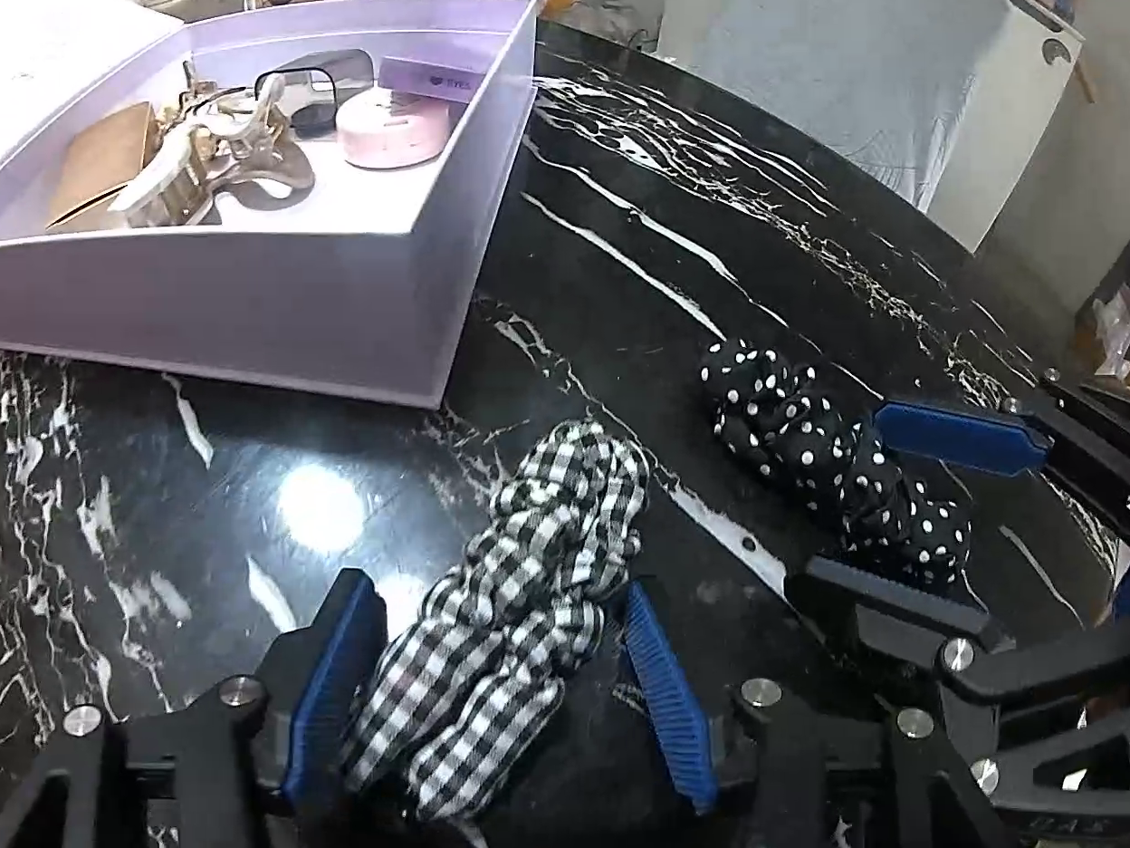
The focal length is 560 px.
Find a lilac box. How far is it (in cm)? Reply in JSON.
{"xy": [359, 274], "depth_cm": 11.3}
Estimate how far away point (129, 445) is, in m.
0.144
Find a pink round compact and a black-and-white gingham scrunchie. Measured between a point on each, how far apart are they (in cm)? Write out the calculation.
Pink round compact: pixel (384, 130), depth ~ 19.3 cm
Black-and-white gingham scrunchie: pixel (459, 695), depth ~ 9.5 cm
Gap in the image plane ~ 17.3 cm
Depth gap = 19.3 - 9.5 = 9.8 cm
Straight-line distance = sqrt(gap in the image plane**2 + depth gap**2) = sqrt(17.3**2 + 9.8**2) = 19.9 cm
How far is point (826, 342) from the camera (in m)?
0.170
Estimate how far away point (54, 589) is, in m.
0.119
